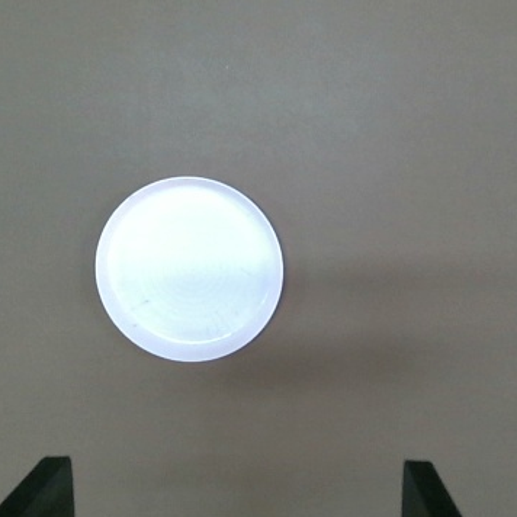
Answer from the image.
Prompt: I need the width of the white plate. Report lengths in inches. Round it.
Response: 7

